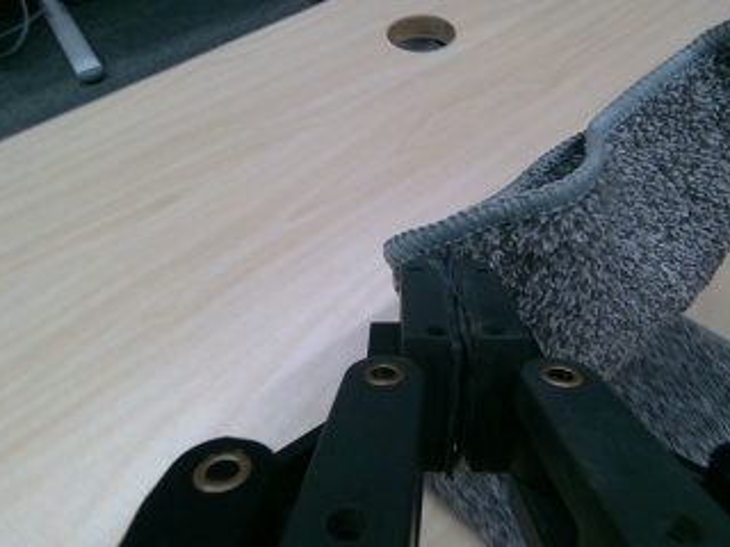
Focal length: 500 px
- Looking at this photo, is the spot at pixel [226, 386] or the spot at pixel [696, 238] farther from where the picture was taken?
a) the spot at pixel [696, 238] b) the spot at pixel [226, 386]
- b
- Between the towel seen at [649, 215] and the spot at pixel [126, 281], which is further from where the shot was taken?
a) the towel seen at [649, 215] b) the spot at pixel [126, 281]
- b
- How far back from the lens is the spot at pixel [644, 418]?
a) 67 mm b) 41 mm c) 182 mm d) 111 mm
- c
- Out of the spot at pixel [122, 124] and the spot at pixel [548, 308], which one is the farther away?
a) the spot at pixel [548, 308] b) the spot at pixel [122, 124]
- b
